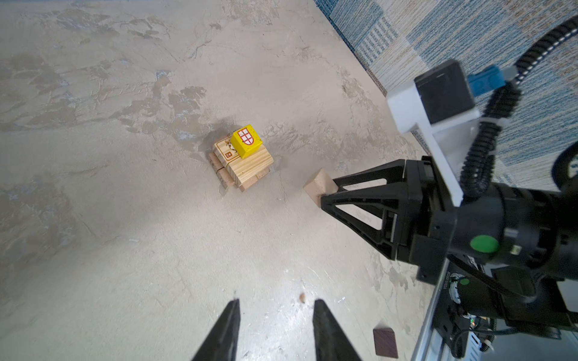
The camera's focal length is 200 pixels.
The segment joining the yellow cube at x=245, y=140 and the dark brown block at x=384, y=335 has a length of 33 centimeters.
